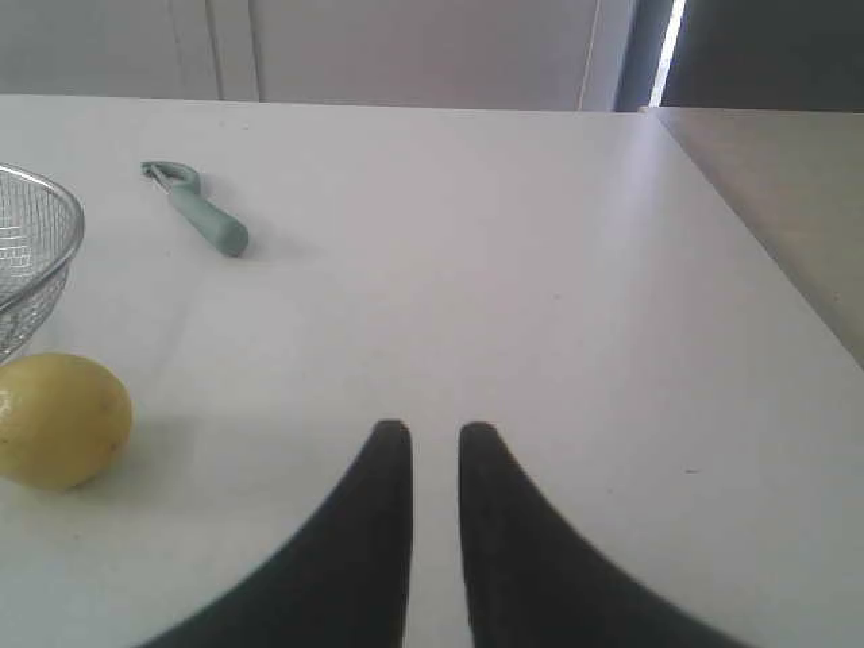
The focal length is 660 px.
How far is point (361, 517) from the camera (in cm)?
8.4
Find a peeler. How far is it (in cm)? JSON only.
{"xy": [197, 205], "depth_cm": 47.9}
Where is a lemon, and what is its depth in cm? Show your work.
Location: (61, 420)
Opposite edges: (66, 354), (66, 489)
Span in the image = 489 - 354 = 135 px
Physical span ≈ 5.9 cm
Depth = focal length × physical span / span in the image = 660 × 5.9 / 135 = 28.8 cm
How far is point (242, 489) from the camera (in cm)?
30.0
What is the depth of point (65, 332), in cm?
37.8
